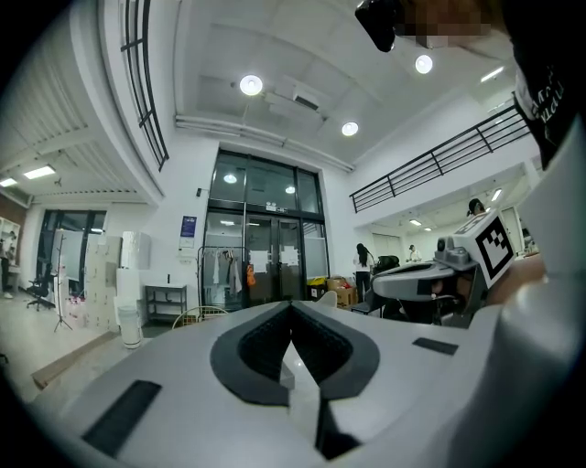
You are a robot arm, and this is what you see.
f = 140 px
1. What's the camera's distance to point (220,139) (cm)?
The depth is 319 centimetres.
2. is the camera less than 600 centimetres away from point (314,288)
Yes.
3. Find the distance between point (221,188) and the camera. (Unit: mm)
Estimated at 3274 millimetres.
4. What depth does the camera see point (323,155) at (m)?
Depth: 4.30 metres.
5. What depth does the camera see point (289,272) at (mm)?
Its depth is about 3557 millimetres.
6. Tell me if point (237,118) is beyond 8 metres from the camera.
No.
